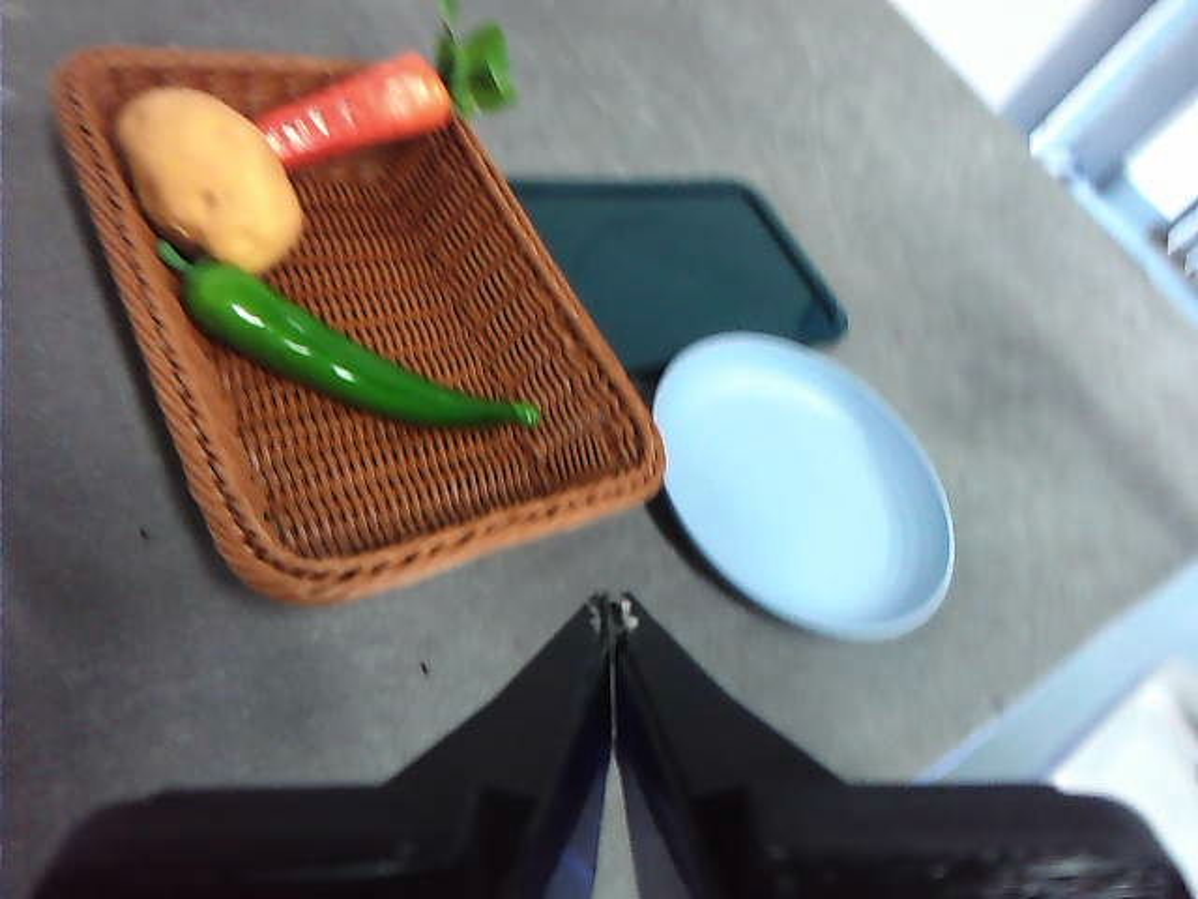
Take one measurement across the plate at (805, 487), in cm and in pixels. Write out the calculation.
Physical size ≈ 19.7 cm
Edges: (678, 354), (924, 622)
Size in pixels = √((924 - 678)² + (622 - 354)²) = 364 px
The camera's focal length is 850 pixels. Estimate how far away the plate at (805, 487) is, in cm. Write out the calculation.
Depth = focal length × physical size / size in pixels = 850 × 19.7 / 364 = 46.0 cm
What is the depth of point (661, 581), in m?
0.421
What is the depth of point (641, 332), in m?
0.514
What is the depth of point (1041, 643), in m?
0.514
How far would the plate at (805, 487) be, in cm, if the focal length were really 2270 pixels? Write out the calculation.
Depth = focal length × physical size / size in pixels = 2270 × 19.7 / 364 = 122.9 cm
